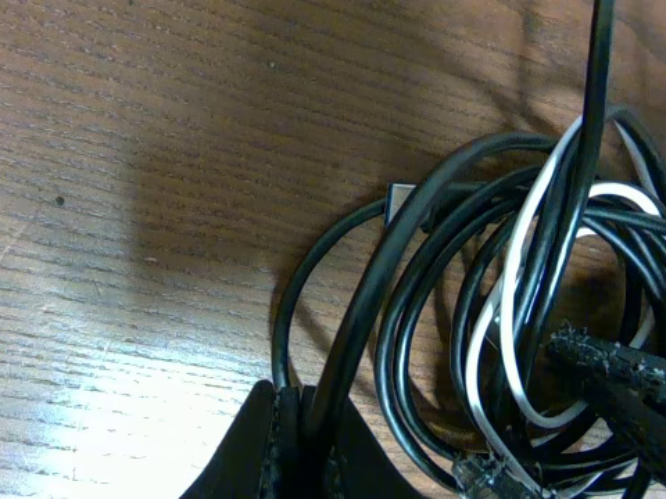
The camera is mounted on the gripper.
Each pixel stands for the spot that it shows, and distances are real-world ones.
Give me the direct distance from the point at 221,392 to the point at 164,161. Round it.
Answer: 7 cm.
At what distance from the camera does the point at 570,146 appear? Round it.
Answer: 11 cm.
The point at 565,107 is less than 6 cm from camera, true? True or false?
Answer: False.
